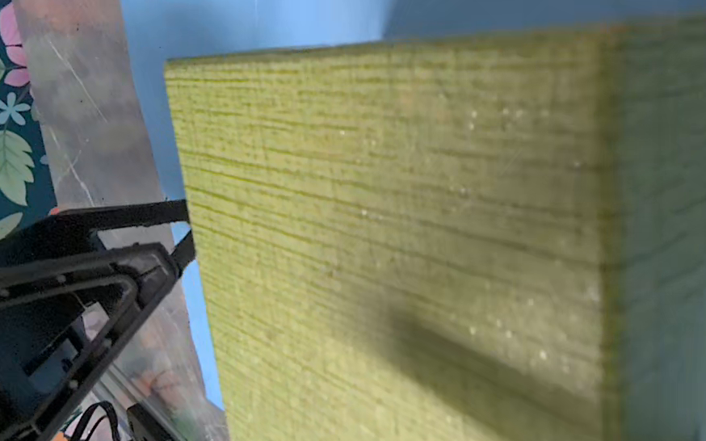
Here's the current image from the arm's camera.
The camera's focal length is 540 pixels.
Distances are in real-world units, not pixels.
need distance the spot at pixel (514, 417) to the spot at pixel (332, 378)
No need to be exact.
5 cm.
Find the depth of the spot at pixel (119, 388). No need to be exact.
62 cm.
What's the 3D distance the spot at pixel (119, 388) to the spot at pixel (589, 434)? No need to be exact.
62 cm.
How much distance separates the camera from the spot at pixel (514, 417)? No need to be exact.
9 cm.
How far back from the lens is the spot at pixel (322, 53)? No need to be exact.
10 cm.
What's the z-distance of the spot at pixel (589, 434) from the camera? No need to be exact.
8 cm.
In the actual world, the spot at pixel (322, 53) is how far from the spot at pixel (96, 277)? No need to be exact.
14 cm.
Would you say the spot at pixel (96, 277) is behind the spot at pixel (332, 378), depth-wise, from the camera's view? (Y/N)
Y.
